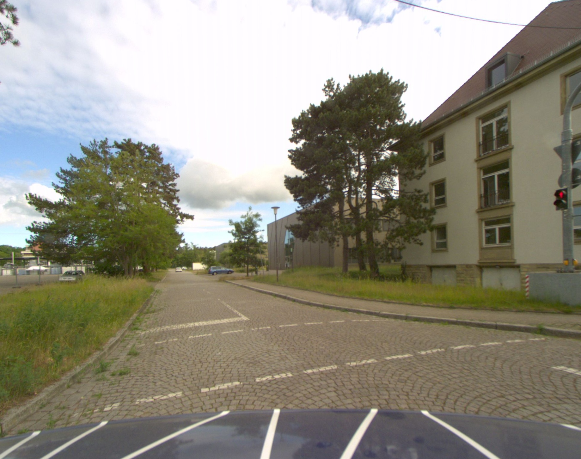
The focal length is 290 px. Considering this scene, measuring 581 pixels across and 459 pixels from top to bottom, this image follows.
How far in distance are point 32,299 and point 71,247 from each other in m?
25.2

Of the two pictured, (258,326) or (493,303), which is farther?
(493,303)

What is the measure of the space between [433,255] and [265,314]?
62.9 ft

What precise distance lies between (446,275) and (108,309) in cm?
2315

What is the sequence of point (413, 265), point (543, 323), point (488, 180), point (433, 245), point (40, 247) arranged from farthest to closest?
point (40, 247), point (413, 265), point (433, 245), point (488, 180), point (543, 323)

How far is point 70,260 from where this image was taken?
32831 mm

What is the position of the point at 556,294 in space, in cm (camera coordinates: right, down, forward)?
(736, 186, 819)

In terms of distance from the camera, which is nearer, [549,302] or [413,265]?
[549,302]

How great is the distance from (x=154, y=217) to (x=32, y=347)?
27912 mm

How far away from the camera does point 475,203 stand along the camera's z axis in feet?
68.7

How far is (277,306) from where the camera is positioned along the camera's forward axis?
11.5 meters

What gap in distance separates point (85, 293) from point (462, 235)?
2372 centimetres

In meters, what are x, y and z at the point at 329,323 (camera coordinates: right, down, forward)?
(1.06, 2.65, 7.87)

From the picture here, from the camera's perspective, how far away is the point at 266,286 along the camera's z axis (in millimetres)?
19925

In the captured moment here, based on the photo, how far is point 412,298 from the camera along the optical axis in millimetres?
10465

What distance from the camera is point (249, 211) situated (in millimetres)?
32627

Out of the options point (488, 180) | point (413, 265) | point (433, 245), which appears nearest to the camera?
point (488, 180)

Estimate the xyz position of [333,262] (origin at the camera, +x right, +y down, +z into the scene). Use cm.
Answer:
(546, 455, 3815)

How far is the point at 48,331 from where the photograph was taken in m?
4.69

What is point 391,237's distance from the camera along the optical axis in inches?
787

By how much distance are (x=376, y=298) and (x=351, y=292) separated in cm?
136

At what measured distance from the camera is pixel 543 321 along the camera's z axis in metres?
7.39
